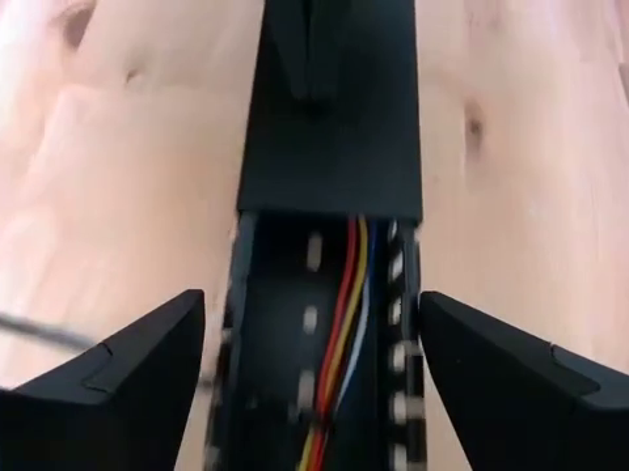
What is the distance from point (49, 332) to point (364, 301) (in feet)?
0.358

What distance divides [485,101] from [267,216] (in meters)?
0.125

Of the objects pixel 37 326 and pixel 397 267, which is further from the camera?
pixel 37 326

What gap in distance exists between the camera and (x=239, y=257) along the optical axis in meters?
0.114

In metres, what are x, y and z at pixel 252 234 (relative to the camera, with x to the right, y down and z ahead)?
(-0.017, 0.000, 0.116)

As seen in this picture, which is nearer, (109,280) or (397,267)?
(397,267)

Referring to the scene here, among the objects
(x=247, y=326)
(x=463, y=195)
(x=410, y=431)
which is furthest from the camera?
(x=463, y=195)

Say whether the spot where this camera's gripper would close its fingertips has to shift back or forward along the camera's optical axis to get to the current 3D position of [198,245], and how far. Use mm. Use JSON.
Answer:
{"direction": "forward", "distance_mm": 46}

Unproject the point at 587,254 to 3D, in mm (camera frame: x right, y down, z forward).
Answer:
(102, 7, 166)

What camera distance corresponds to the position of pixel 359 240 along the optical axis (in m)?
0.126

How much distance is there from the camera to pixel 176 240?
0.156 metres

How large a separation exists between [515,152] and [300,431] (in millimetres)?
141

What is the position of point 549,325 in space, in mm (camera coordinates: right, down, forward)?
(82, 32, 155)

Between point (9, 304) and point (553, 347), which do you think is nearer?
point (553, 347)

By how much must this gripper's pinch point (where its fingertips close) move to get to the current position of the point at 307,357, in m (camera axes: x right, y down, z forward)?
(-0.003, 0.014, 0.007)

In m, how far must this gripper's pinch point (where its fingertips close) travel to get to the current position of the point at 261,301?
0.020

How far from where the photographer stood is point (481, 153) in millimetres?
180

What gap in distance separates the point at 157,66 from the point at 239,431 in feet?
0.518

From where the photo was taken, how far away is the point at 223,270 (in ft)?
0.503

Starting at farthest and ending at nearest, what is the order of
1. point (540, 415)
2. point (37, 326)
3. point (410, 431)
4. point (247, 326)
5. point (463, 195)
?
point (463, 195)
point (37, 326)
point (247, 326)
point (410, 431)
point (540, 415)

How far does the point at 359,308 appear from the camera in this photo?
0.121 meters

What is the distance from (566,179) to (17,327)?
0.708 ft

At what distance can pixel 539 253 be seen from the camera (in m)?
0.165

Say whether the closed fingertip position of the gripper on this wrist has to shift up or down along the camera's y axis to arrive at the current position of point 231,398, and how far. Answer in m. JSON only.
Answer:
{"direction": "down", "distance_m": 0.020}

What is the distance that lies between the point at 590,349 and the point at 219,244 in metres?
0.135

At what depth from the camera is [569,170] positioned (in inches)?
7.09

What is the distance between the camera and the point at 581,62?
0.666ft
